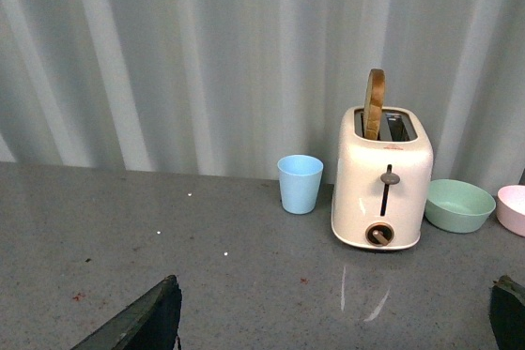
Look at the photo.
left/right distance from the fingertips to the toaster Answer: Roughly 99 millimeters right for the toaster.
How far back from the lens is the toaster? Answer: Roughly 488 millimeters from the viewpoint.
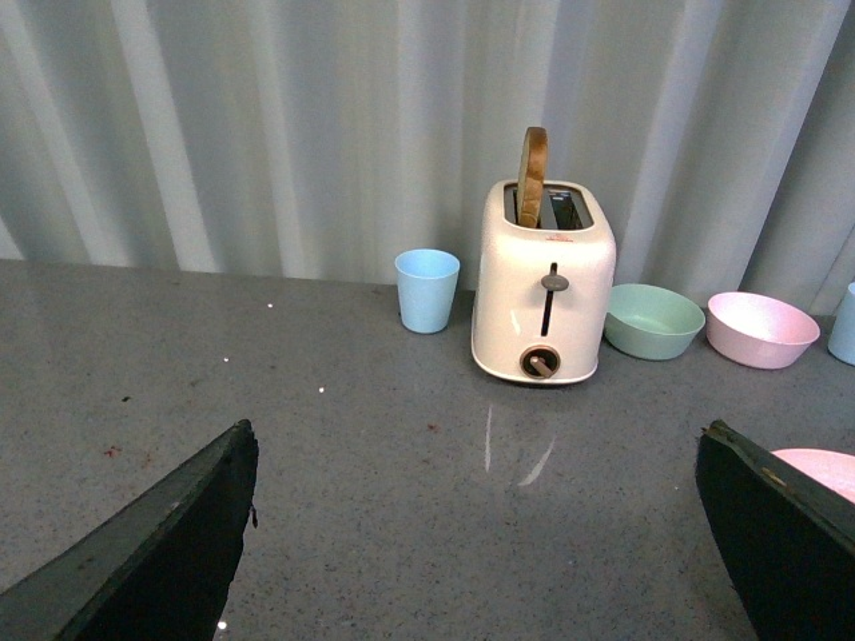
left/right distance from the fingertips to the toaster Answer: Roughly 97 millimeters right for the toaster.
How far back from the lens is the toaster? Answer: Roughly 478 millimeters from the viewpoint.
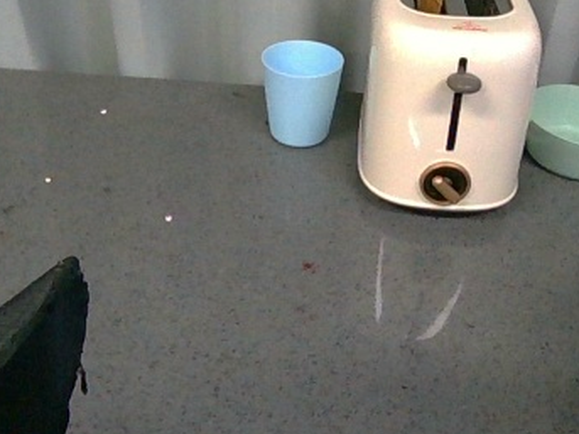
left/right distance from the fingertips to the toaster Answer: Roughly 101 millimeters right for the toaster.
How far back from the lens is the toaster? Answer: Roughly 479 millimeters from the viewpoint.
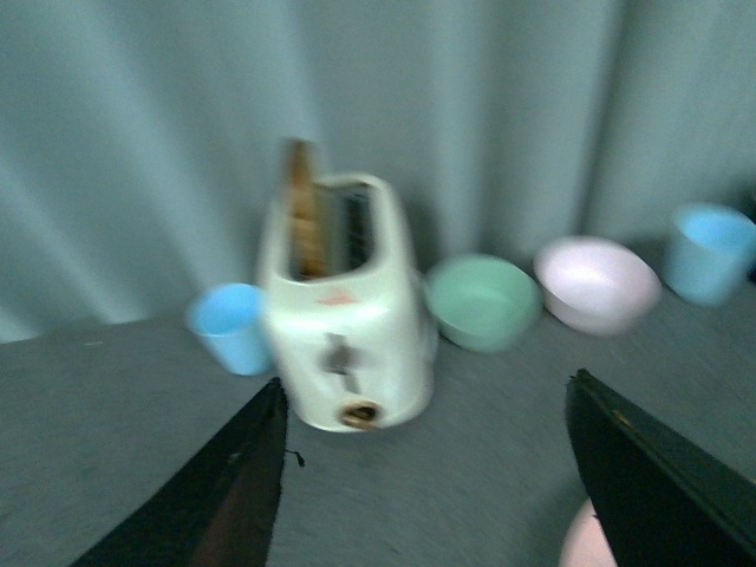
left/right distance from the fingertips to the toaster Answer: Roughly 28 millimeters left for the toaster.
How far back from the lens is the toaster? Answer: Roughly 362 millimeters from the viewpoint.
